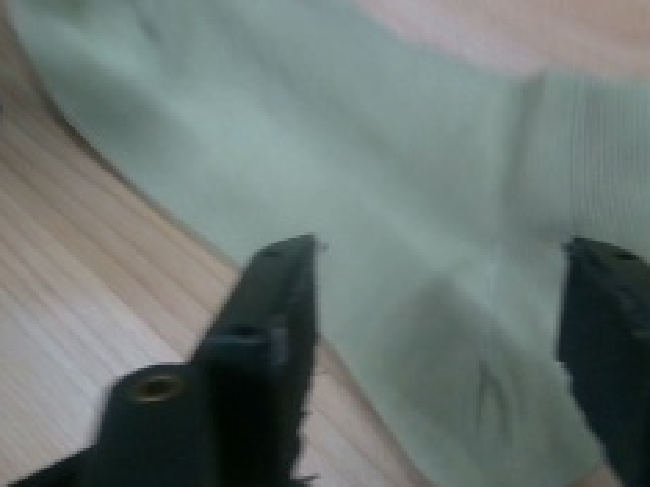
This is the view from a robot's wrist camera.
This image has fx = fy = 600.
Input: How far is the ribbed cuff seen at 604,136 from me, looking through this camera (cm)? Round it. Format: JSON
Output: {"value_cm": 14}
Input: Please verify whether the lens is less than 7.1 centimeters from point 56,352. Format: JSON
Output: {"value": false}
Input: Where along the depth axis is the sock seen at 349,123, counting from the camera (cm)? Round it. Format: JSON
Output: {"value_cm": 16}
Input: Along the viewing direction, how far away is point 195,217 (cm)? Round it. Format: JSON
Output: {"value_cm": 17}
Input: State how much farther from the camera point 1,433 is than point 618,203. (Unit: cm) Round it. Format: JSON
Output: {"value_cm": 3}
